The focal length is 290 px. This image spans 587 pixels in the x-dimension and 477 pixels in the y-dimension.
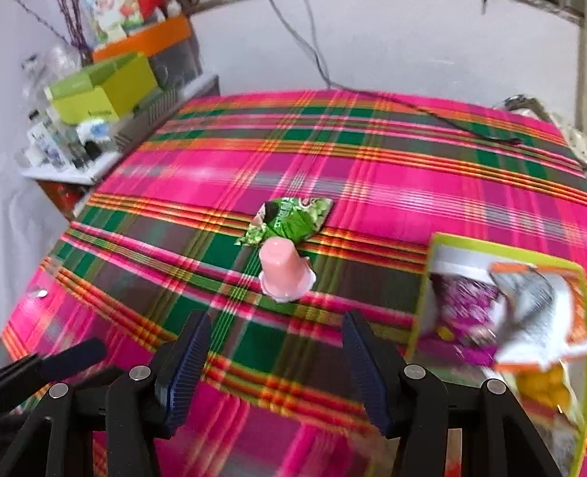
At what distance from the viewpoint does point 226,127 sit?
0.448 meters

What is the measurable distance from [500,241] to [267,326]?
0.737 feet

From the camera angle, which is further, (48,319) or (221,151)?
(221,151)

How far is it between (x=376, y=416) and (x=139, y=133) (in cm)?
65.8

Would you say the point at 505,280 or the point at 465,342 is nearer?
the point at 465,342

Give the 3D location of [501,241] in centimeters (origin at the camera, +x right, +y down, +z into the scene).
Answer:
(19.7, 0.2, 22.4)

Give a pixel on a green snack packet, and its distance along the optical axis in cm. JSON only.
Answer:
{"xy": [292, 220], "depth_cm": 24.5}

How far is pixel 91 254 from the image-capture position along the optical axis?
31.5 centimetres

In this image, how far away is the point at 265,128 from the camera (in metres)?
0.422

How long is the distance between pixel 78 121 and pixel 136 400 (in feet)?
2.448

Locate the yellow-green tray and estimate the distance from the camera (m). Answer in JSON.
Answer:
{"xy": [507, 254], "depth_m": 0.184}

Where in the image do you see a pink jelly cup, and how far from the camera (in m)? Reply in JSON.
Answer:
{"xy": [282, 270], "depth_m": 0.215}

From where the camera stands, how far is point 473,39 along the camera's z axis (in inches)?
16.68

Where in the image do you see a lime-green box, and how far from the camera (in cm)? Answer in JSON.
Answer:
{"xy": [100, 93], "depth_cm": 43.5}

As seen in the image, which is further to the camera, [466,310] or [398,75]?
[398,75]

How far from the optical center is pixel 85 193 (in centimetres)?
91.5

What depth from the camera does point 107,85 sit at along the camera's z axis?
43.3cm

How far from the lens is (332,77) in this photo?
64.7 cm

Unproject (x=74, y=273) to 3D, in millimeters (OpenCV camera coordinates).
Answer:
(-283, 46, 299)

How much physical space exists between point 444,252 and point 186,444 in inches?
9.65

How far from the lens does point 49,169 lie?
0.624m

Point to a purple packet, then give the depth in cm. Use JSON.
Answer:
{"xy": [465, 306], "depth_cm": 16.0}
